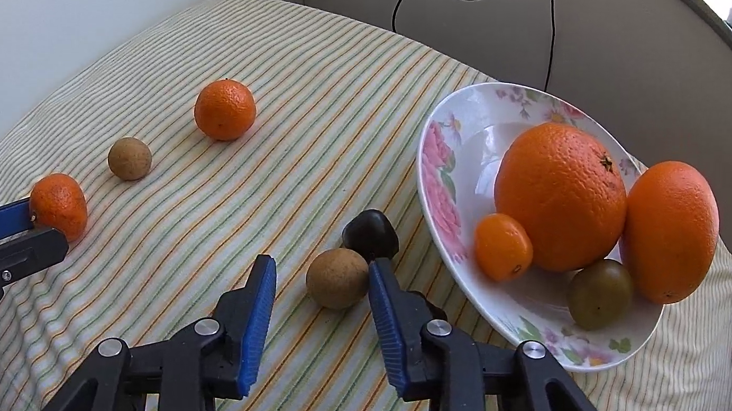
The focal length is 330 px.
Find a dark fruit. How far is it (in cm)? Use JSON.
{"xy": [369, 229], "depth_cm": 13.2}
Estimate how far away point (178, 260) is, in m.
0.140
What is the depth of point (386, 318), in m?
0.086
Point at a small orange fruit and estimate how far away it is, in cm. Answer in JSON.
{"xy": [503, 245], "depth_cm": 10.5}
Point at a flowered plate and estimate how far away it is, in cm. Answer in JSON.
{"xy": [444, 162], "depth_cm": 14.7}
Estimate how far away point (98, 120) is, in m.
0.207
